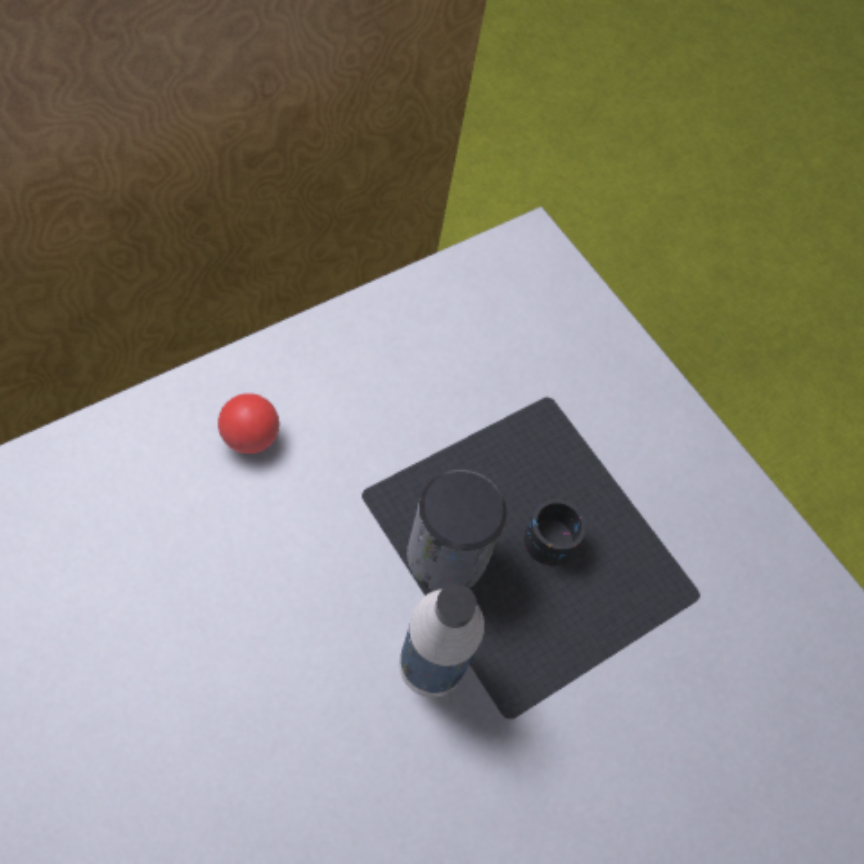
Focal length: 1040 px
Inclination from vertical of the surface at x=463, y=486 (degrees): 90 degrees
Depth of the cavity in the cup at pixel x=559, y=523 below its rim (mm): 35 mm
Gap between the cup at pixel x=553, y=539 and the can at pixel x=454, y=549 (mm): 38 mm
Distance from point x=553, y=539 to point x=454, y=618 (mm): 233 mm
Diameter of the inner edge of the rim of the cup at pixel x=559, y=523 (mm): 42 mm
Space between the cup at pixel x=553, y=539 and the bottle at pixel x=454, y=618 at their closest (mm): 112 mm
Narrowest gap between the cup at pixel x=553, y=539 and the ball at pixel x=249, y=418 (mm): 248 mm
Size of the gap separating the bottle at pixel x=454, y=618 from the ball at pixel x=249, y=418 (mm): 220 mm
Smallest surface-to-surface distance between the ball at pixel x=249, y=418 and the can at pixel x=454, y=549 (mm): 155 mm
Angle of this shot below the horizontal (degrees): 60 degrees
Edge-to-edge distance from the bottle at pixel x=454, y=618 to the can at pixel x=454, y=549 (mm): 36 mm
